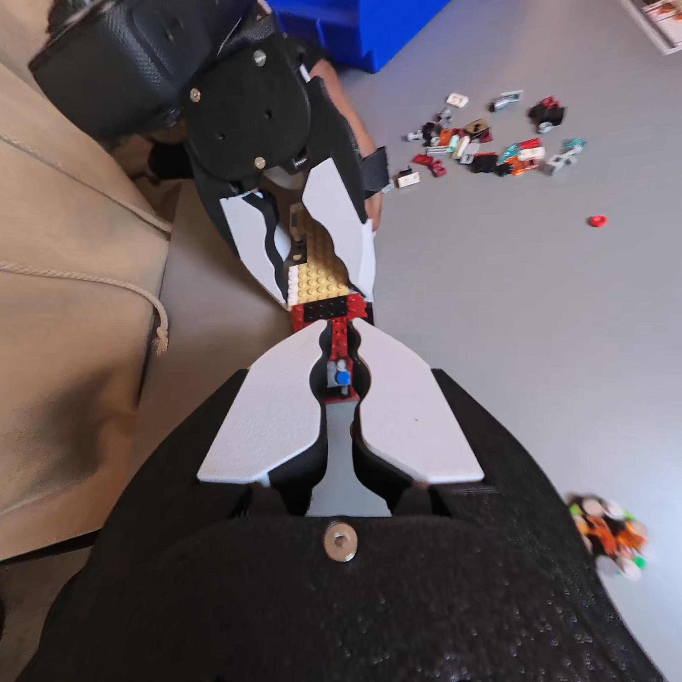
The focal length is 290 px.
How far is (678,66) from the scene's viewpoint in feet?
0.700

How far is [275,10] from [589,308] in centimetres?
44.4

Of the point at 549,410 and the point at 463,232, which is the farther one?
the point at 463,232

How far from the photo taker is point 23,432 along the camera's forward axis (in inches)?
7.50

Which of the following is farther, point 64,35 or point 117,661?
point 64,35

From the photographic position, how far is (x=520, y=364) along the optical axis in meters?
0.179

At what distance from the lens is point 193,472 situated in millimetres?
65

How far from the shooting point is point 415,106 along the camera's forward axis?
282mm

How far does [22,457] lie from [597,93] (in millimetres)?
503

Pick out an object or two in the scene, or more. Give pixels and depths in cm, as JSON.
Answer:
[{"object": "lone red stud", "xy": [597, 220], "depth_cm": 19.3}]

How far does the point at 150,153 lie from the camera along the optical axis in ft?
1.217

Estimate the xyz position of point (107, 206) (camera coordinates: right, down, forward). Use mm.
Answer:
(-209, -120, 255)

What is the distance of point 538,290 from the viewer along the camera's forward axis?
191 millimetres

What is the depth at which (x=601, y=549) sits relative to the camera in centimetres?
13.6

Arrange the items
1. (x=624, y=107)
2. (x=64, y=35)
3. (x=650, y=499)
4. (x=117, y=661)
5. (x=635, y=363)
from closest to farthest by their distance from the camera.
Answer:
1. (x=117, y=661)
2. (x=64, y=35)
3. (x=650, y=499)
4. (x=635, y=363)
5. (x=624, y=107)

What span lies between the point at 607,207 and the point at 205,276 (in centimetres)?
33.3

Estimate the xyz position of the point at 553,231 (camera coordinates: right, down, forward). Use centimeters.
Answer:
(14.9, -7.7, 20.1)

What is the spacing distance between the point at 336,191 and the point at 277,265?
6.9 centimetres
